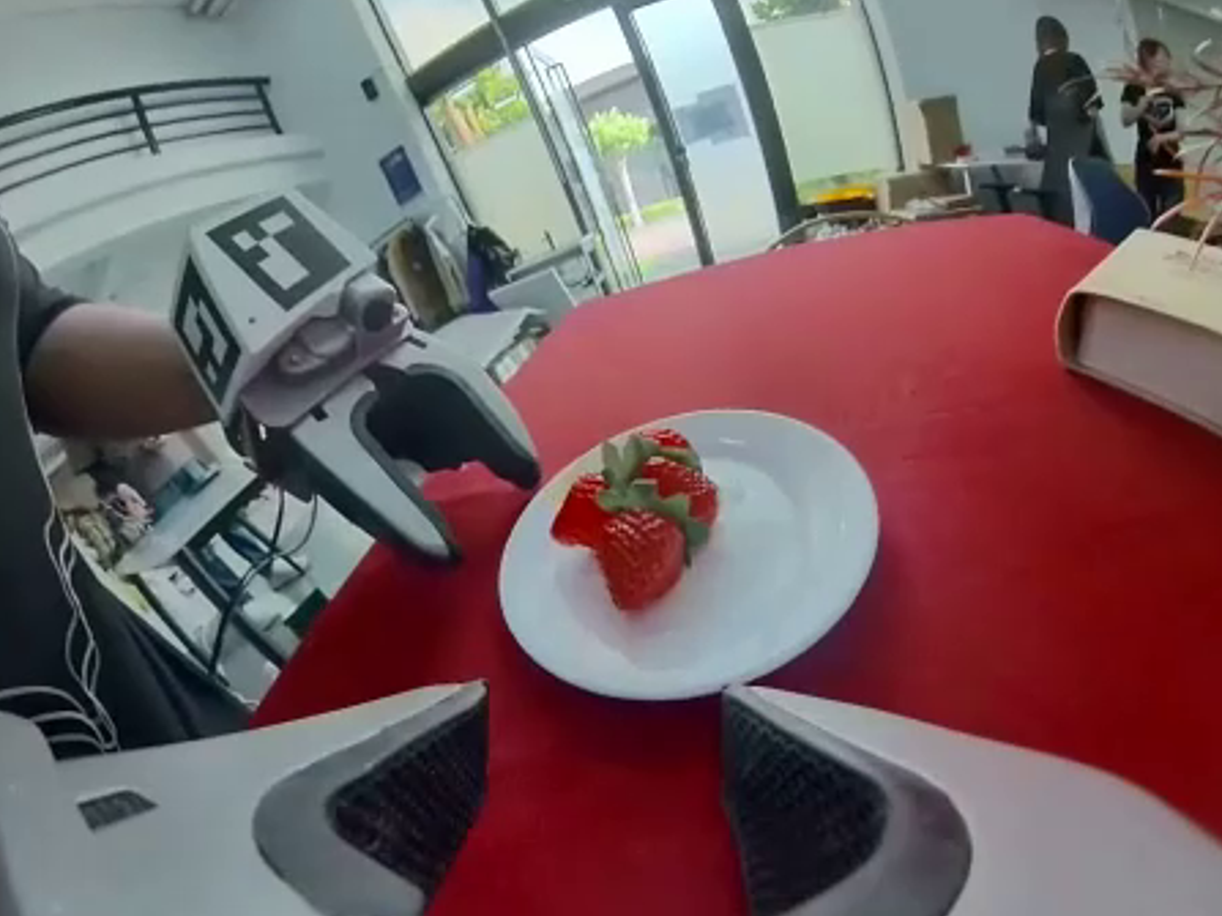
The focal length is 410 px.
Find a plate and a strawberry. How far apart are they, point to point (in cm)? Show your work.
Plate: pixel (791, 550), depth ≈ 14.3 cm
Strawberry: pixel (673, 479), depth ≈ 16.9 cm
Difference across the image ≈ 4.8 cm
Depth difference = 16.9 − 14.3 = 2.6 cm
Straight-line distance = √(difference across the image² + depth difference²) = √(4.8² + 2.6²) = 5.5 cm
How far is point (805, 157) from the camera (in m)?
2.477
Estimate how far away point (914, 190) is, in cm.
195.3
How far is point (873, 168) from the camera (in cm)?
235.8
